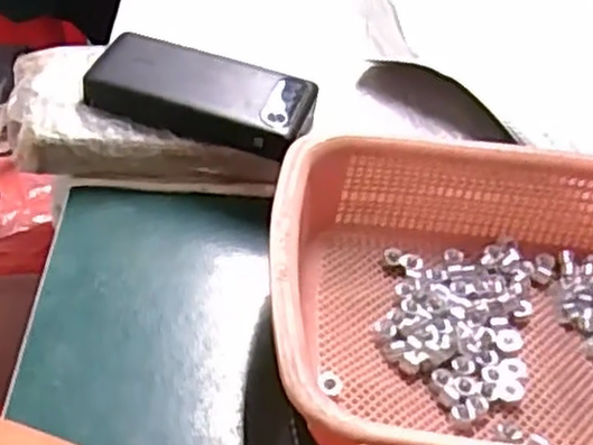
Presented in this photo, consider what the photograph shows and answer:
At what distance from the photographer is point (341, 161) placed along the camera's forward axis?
514 millimetres

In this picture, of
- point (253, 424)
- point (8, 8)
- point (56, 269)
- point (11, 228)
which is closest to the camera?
point (253, 424)

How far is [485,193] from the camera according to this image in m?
0.534

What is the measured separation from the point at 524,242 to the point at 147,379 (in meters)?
0.266

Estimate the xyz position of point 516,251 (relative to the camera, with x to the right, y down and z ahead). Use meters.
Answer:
(0.138, 0.018, 0.540)

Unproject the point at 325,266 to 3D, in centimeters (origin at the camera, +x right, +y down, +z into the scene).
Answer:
(1.7, 2.8, 52.0)

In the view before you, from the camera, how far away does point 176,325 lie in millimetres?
485

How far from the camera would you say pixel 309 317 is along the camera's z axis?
1.597 feet

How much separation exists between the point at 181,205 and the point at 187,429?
173 mm

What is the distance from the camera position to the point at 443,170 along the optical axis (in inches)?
20.54

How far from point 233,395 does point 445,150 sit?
199 millimetres

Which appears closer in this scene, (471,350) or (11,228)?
(471,350)

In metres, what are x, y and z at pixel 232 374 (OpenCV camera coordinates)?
(-0.038, 0.087, 0.466)

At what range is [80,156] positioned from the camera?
0.535 meters

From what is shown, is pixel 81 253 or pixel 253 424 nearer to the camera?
pixel 253 424

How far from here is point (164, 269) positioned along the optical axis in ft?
1.680

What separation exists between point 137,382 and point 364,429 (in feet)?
0.484

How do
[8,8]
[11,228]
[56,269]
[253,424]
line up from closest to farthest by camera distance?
[253,424] → [56,269] → [11,228] → [8,8]

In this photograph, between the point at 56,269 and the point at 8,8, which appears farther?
the point at 8,8

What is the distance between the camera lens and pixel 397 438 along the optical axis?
0.366 meters

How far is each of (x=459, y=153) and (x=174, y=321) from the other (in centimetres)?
20.5

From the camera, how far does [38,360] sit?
0.450 metres
